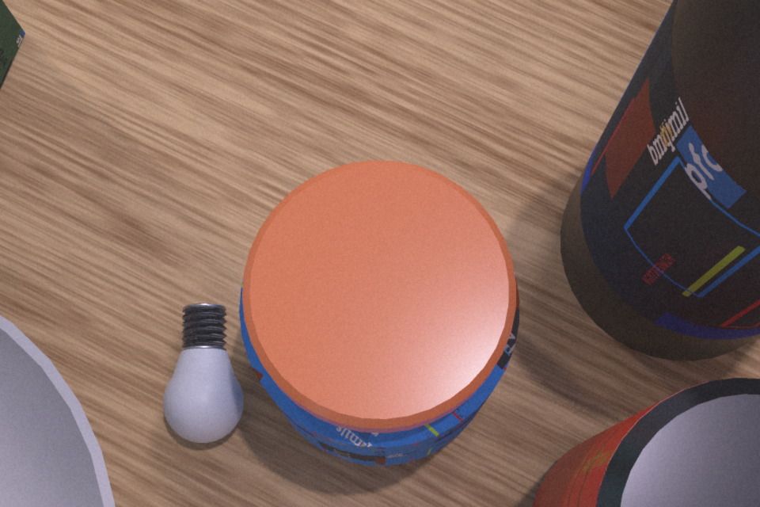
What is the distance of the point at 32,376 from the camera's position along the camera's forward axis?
1.098 feet

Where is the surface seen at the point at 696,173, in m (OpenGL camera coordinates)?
(0.064, 0.016, -0.236)

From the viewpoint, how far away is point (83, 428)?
1.033ft

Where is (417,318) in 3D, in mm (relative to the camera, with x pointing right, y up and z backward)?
(9, -15, -274)

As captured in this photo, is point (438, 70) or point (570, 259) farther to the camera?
point (438, 70)

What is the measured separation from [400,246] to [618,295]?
0.083 m

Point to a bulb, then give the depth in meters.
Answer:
[203, 379], 0.343 meters

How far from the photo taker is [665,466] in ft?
0.784

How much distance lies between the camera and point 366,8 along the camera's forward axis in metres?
0.397

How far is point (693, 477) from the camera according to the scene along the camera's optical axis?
0.238m

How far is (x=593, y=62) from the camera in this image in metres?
0.392

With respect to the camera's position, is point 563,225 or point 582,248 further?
point 563,225

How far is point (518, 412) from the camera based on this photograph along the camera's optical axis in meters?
0.363

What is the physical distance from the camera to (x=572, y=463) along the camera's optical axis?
12.04 inches

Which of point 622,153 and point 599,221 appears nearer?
point 622,153

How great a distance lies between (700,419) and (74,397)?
168mm

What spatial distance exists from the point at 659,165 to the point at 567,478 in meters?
0.090

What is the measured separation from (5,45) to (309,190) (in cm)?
15.6
